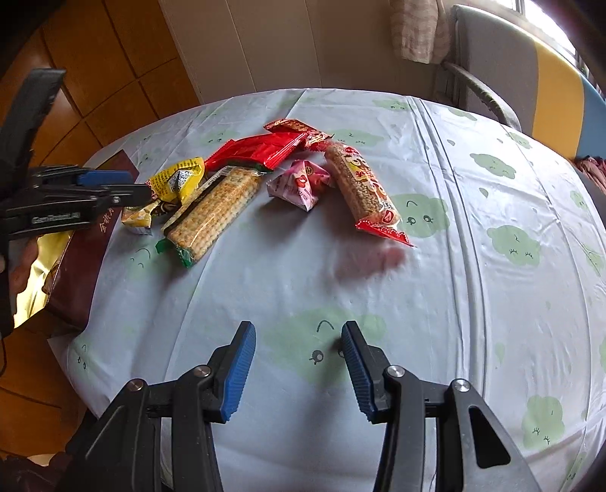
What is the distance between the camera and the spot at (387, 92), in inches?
Roughly 37.3 in.
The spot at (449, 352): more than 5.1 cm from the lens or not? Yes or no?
Yes.
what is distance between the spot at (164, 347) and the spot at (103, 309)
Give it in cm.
About 10.0 cm apart.
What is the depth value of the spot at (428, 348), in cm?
Maybe 11.2 cm.
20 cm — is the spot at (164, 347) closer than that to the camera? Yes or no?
Yes.
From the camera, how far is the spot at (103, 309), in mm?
Maybe 166 mm.
